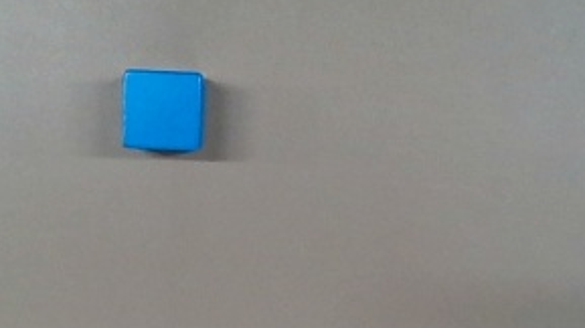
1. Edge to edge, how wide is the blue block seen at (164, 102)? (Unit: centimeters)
roughly 4.9 centimeters
